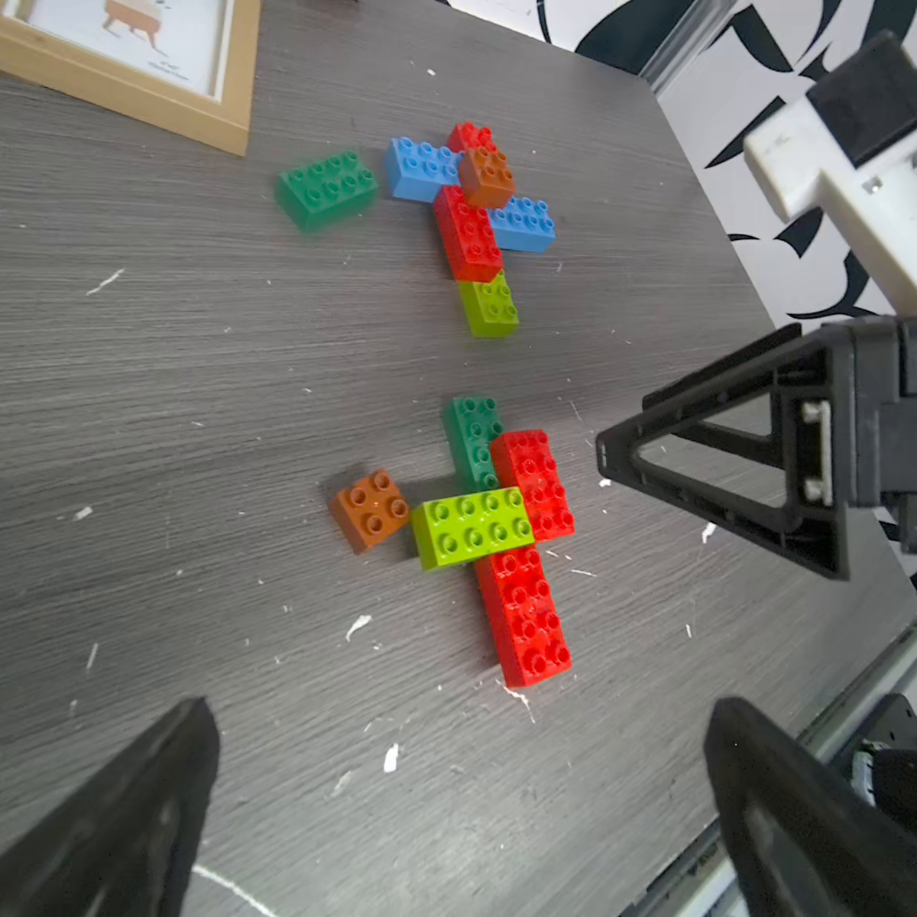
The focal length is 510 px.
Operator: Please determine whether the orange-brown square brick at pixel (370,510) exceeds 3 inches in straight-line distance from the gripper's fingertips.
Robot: Yes
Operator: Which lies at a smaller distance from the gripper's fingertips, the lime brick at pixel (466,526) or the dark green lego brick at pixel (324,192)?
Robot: The lime brick
